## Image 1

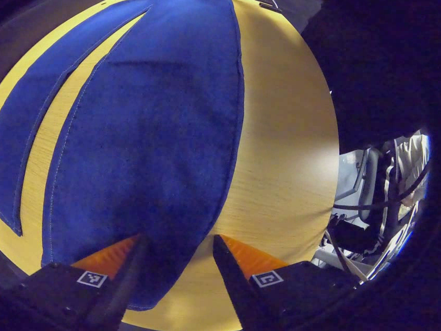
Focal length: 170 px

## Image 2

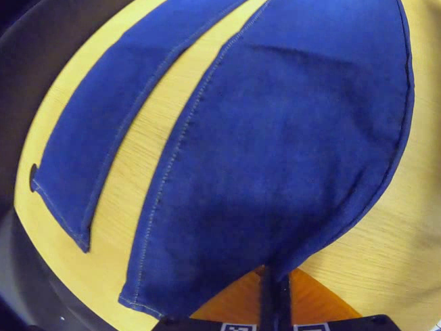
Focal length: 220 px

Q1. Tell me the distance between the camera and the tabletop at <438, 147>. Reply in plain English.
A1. Estimated at 118 mm.

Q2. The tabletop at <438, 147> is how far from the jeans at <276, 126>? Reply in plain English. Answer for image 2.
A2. Close to 154 mm.

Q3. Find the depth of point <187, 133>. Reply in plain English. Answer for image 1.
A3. 152 mm, roughly.

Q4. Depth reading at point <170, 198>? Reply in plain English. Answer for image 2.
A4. That's 187 mm.

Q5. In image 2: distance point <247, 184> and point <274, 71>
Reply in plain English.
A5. It comes to 122 mm.

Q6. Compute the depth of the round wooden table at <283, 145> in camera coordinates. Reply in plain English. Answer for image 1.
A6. It's about 178 mm away.

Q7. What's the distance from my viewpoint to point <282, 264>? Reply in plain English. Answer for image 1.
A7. Looks like 86 mm.

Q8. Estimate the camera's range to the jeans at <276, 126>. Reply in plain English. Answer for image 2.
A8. Close to 170 mm.

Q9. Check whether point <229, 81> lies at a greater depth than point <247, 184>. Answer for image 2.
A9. Yes

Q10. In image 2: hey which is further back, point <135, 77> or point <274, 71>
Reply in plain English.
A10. Point <135, 77> is further away.

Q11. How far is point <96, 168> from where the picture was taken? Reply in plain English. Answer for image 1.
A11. Looks like 129 mm.

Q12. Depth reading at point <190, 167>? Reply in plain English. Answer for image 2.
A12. Somewhere near 188 mm.

